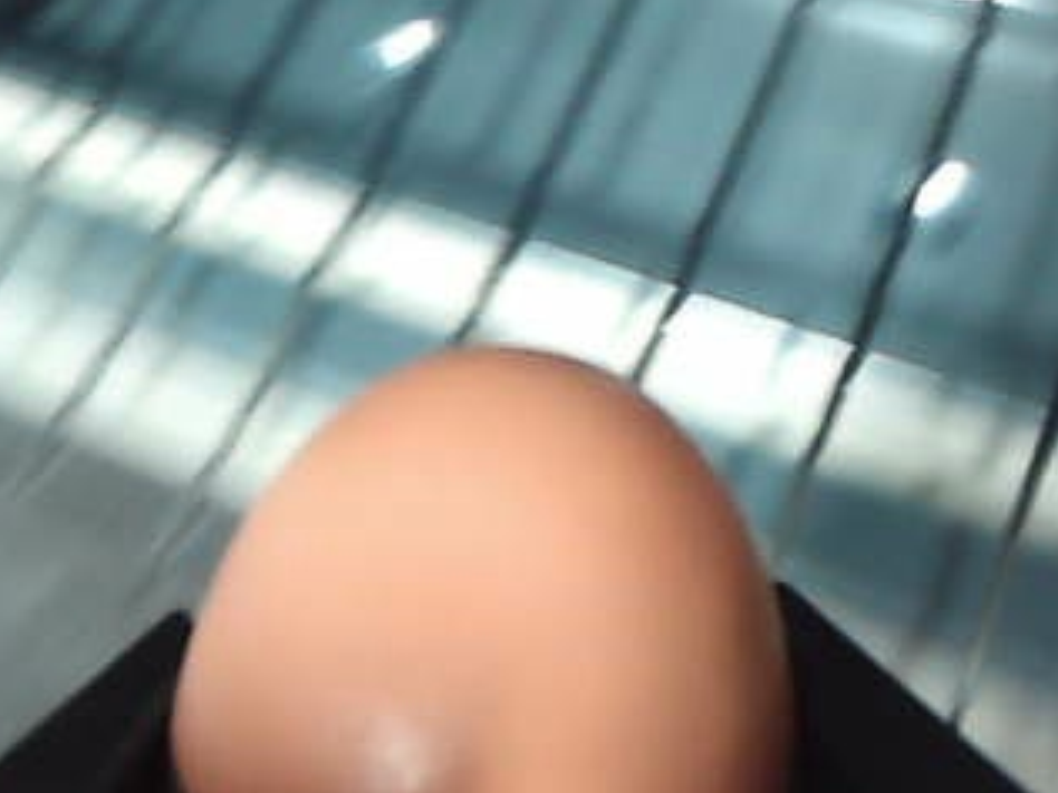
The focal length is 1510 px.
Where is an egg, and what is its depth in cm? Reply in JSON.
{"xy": [480, 724], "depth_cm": 8.6}
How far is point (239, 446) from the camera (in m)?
0.28
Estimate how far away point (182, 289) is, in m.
0.29
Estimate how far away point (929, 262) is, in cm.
23.5
